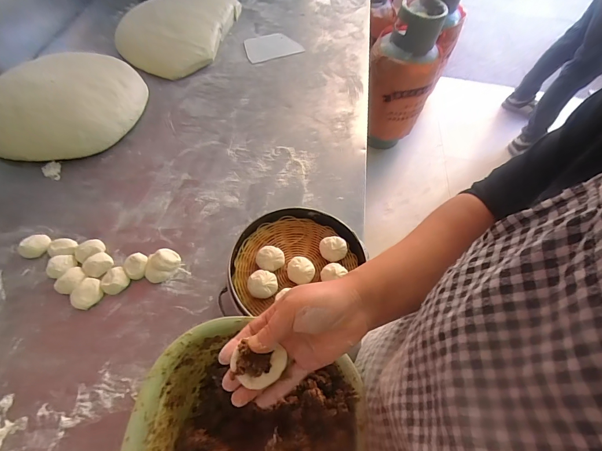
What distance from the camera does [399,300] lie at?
32.0cm

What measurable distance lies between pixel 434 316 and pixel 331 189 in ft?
1.330

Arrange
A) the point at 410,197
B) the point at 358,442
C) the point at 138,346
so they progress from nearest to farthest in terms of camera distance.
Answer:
the point at 358,442 < the point at 138,346 < the point at 410,197

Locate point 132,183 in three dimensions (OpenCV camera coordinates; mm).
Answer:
(-305, -76, 599)

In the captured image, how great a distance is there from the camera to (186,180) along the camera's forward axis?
60.2 cm

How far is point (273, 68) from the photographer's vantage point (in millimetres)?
819

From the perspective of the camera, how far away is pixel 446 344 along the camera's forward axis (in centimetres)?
20.9

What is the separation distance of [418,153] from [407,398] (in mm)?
1701

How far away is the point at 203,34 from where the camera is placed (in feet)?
2.642

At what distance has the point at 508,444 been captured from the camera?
16.2cm

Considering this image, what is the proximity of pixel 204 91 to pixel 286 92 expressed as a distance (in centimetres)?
18.6

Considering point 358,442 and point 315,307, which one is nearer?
point 315,307

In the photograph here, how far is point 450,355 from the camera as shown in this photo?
202 mm

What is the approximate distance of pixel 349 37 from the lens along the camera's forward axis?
0.911 m

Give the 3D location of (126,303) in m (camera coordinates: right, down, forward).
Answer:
(-0.253, 0.114, 0.479)

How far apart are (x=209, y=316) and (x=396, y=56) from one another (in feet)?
4.497

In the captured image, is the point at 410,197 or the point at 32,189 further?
the point at 410,197

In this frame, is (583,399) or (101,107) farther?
(101,107)

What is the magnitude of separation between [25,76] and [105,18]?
1.512ft

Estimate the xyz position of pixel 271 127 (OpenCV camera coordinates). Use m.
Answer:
(-0.061, -0.204, 0.688)

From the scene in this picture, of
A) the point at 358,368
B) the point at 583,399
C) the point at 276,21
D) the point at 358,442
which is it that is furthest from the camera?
the point at 276,21

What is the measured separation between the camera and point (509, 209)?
0.324m

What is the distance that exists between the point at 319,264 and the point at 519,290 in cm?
30.7
